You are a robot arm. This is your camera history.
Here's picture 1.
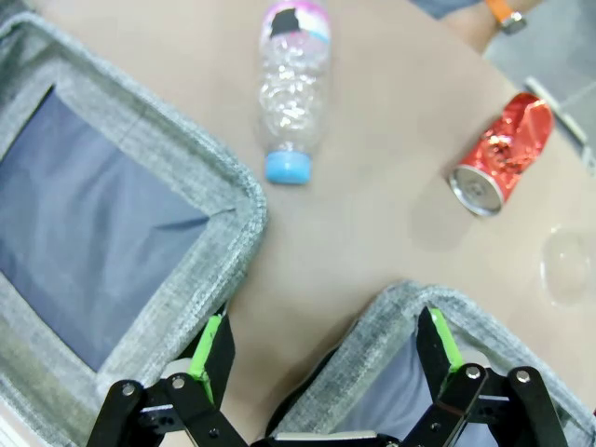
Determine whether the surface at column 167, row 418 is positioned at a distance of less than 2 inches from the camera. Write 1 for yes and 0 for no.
0

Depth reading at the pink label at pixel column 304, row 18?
8.4 inches

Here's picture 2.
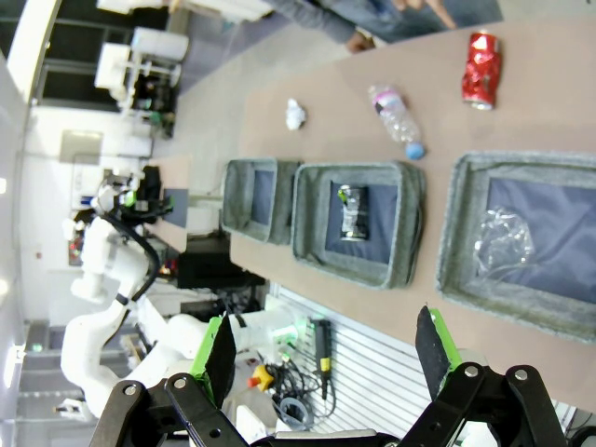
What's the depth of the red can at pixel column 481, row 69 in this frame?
17.3 inches

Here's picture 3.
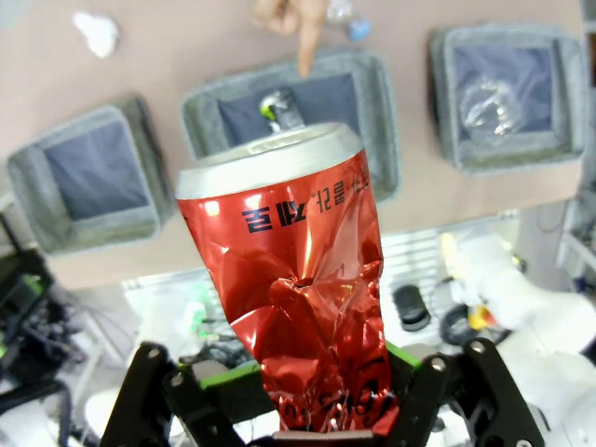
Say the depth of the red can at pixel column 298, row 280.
3.6 inches

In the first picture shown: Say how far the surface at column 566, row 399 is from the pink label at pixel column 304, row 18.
14.2 inches

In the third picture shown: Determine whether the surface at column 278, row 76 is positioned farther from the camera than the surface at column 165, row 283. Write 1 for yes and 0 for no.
0

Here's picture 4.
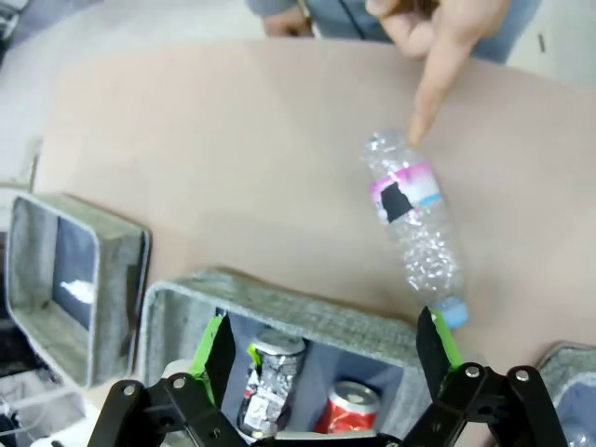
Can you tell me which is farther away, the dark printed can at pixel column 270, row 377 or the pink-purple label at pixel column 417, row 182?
the dark printed can

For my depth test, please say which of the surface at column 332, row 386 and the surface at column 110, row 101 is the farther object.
the surface at column 110, row 101

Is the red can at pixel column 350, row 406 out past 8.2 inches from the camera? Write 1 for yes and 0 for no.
1

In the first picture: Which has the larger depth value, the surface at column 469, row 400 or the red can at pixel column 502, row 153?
the red can at pixel column 502, row 153

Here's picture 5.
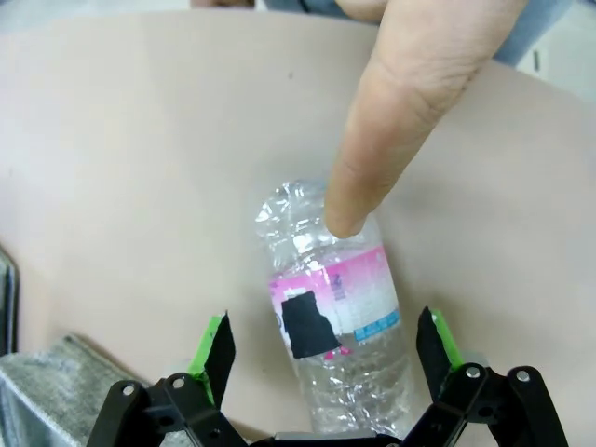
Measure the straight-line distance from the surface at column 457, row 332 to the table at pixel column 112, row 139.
10.3 inches

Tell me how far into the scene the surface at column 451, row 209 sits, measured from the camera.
6.5 inches

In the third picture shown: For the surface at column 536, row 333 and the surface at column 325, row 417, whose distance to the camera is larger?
the surface at column 536, row 333

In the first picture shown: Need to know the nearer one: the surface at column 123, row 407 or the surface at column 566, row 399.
the surface at column 123, row 407

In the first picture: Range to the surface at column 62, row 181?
9.2 inches

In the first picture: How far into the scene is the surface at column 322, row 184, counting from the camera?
10.1 inches

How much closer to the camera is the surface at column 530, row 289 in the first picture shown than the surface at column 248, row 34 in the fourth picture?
44.1 inches

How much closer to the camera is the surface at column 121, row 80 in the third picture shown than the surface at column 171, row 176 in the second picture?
69.3 inches

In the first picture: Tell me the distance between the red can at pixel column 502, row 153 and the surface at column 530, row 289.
5.3 inches

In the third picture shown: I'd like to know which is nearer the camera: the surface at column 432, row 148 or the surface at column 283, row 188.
the surface at column 283, row 188

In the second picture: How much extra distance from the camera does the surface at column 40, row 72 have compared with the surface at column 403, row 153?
162.6 inches

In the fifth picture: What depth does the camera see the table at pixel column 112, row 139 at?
8.8 inches

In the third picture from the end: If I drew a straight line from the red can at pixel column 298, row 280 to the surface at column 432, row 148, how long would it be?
20.4 inches

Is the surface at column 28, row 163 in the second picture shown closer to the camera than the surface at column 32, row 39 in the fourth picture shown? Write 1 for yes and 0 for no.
0

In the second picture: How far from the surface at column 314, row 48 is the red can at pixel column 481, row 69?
83.7 inches

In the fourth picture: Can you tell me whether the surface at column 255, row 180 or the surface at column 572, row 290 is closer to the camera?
the surface at column 572, row 290

